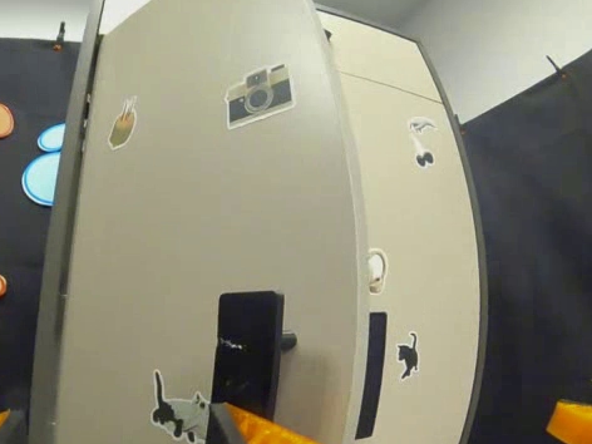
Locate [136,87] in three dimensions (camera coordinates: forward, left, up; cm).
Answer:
(33.2, 13.8, 14.5)

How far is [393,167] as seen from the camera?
19.65 inches

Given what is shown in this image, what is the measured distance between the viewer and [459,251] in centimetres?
52.5

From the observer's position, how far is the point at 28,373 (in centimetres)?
60.6

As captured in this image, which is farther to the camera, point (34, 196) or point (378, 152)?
point (34, 196)

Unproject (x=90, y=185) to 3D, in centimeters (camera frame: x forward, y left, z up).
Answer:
(32.6, 18.3, 4.0)

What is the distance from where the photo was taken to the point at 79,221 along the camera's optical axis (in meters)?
0.321

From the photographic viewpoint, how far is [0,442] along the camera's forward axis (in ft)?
0.276

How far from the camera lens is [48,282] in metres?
0.296

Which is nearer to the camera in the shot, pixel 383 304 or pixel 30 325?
pixel 383 304

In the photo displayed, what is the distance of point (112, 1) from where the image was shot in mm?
422

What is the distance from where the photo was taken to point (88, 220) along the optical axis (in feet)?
1.036

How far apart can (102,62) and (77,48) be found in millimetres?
626

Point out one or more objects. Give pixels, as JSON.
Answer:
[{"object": "black door handle", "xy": [246, 350]}]

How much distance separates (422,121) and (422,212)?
6.24 inches

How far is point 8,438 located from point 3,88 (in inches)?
36.97

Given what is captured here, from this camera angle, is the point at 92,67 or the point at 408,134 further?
the point at 408,134

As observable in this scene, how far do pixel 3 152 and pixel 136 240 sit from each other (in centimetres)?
64.5
